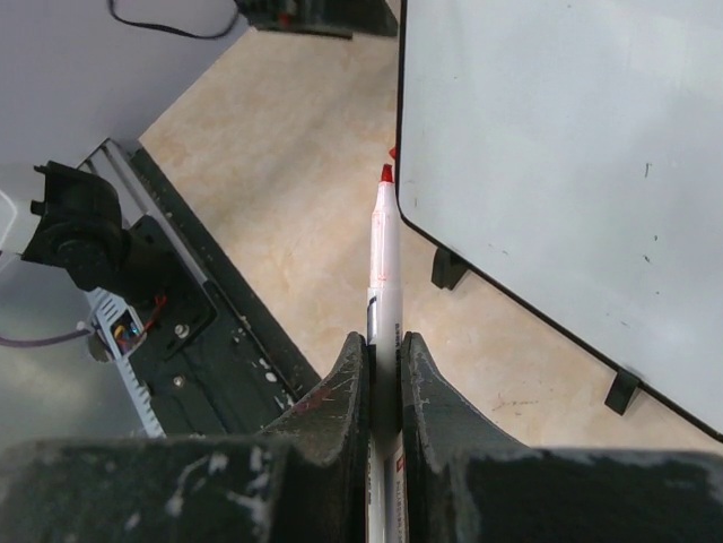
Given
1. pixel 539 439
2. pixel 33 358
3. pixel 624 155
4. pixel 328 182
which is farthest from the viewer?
pixel 33 358

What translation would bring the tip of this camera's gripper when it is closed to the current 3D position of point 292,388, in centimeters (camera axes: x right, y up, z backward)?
(-6.8, -7.8, -27.3)

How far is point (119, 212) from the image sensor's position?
0.475 m

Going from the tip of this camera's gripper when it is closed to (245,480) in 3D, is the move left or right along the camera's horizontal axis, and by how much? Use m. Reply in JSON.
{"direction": "left", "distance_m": 0.017}

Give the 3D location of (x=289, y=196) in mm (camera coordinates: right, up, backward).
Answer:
(-74, 79, -524)

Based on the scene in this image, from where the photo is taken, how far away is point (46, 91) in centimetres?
65.9

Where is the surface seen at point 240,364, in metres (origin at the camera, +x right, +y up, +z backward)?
(-0.109, -0.085, -0.454)

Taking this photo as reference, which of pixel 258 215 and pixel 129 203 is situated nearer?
pixel 258 215

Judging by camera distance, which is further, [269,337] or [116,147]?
[116,147]

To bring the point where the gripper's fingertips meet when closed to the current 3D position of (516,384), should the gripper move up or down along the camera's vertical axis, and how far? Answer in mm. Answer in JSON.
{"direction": "down", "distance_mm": 59}

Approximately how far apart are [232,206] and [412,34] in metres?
0.306

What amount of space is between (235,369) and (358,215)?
0.594ft

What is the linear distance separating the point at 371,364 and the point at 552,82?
0.209 metres

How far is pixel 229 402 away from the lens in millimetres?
437

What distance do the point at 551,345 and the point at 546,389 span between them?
0.104 feet

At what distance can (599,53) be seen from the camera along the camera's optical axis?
0.225 meters

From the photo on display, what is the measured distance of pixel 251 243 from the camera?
1.701 ft

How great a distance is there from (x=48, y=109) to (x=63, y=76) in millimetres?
50

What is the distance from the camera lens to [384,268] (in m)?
0.135

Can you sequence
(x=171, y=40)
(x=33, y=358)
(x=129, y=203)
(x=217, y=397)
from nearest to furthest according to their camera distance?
(x=217, y=397) → (x=33, y=358) → (x=129, y=203) → (x=171, y=40)

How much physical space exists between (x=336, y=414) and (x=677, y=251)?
0.722ft

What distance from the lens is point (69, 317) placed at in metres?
0.597

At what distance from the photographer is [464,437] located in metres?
0.073

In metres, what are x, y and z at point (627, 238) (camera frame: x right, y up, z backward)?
(0.142, 0.018, -0.249)

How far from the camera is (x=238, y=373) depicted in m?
0.449

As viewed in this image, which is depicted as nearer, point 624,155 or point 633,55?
point 633,55

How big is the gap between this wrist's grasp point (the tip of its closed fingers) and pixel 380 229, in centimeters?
3.6
